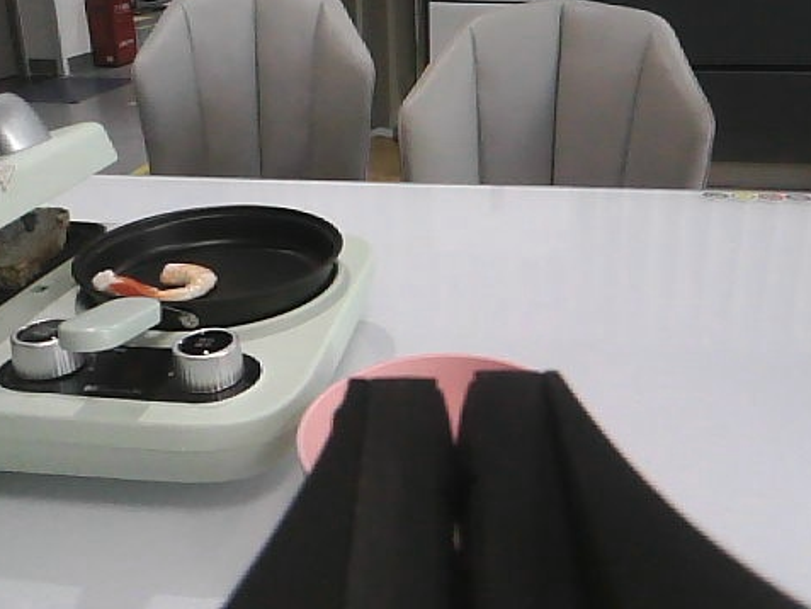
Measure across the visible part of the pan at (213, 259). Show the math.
Real size ≈ 15.7 cm
Edges: (73, 267), (337, 267)
Apparent size = 337 - 73 = 264 px
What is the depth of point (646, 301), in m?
0.639
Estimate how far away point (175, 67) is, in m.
1.710
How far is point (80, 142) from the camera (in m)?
0.561
